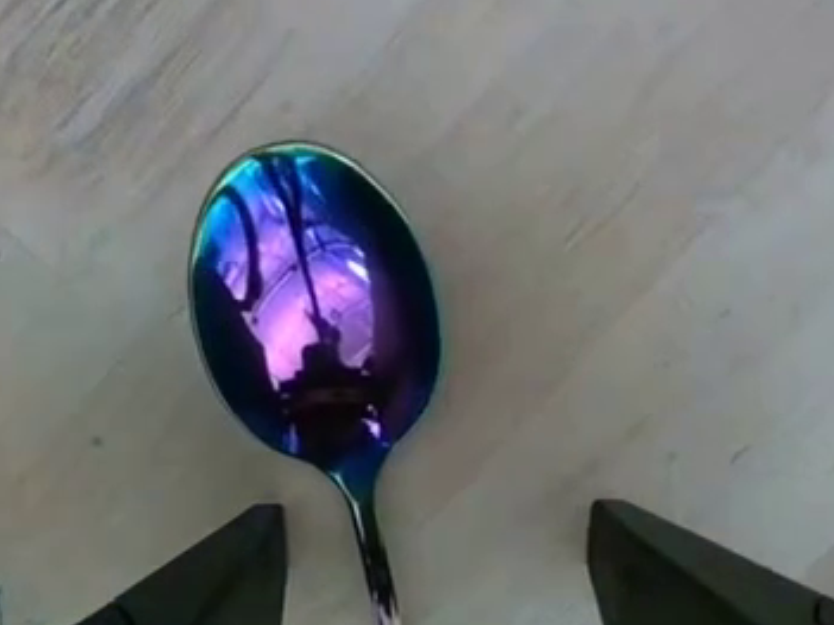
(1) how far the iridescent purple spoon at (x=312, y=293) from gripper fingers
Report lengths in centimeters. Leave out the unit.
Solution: 4.3
